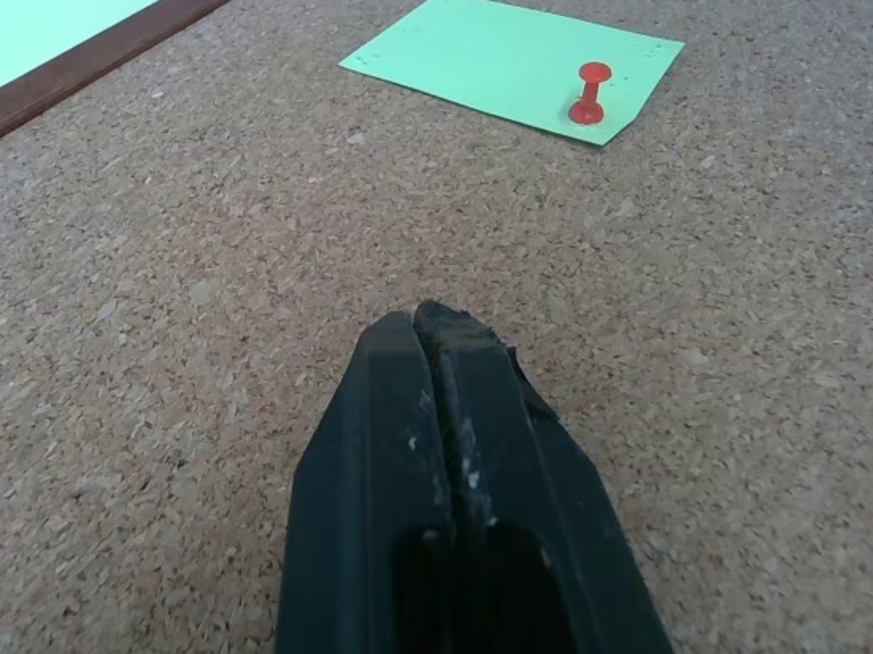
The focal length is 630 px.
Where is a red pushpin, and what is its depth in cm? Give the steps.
Position in the image: (586, 113)
Edge pixels: (584, 124), (596, 62)
Apparent span = √((596 - 584)² + (124 - 62)²) = 63 px
True span ≈ 1.4 cm
Distance from the camera = focal length · true span / apparent span = 630 · 1.4 / 63 = 14.0 cm
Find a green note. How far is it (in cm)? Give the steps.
Position in the image: (499, 59)
Edge pixels: (379, 35), (648, 95)
Apparent span = √((648 - 379)² + (95 - 35)²) = 276 px
True span ≈ 7.6 cm
Distance from the camera = focal length · true span / apparent span = 630 · 7.6 / 276 = 17.3 cm
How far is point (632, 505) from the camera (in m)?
0.09
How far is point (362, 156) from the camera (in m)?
0.14
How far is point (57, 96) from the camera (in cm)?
16.8
